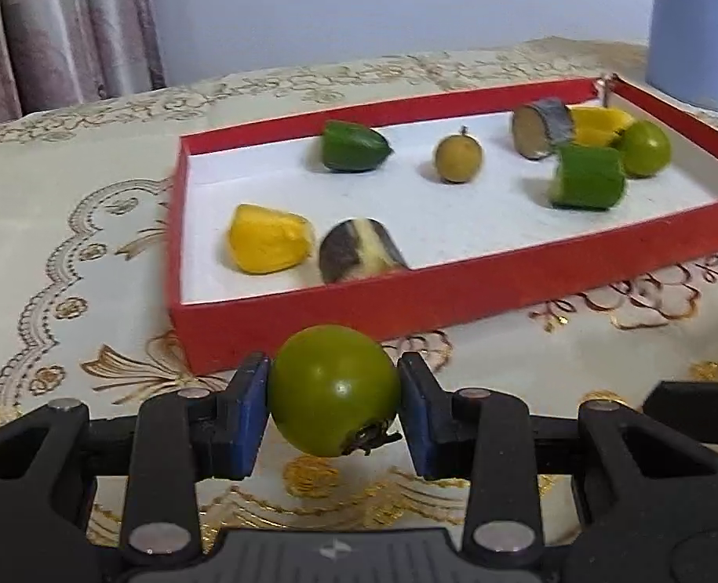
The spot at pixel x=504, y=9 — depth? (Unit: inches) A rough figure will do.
approx. 41 in
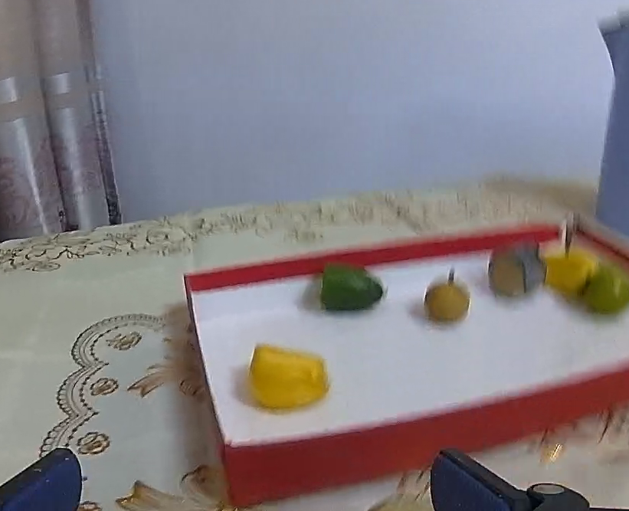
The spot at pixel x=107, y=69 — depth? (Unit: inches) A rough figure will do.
approx. 48 in
